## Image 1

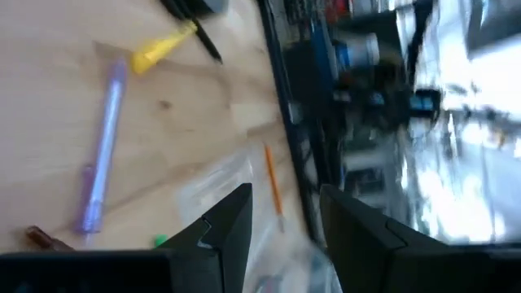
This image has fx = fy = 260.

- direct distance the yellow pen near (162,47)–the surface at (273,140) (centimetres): 36.0
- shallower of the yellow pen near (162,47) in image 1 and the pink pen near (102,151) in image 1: pink pen
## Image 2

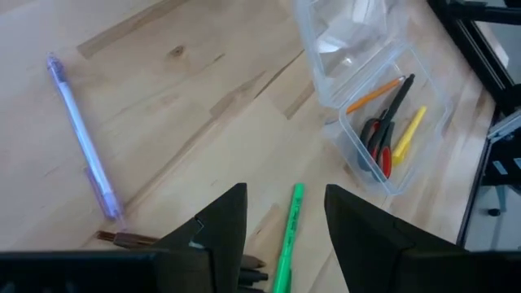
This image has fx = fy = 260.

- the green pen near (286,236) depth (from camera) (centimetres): 26.5
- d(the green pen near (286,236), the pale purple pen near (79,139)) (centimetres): 20.1
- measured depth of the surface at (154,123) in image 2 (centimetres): 23.2
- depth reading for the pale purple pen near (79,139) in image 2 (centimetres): 20.3
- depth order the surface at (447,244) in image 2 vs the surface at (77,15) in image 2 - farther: surface at (77,15) in image 2
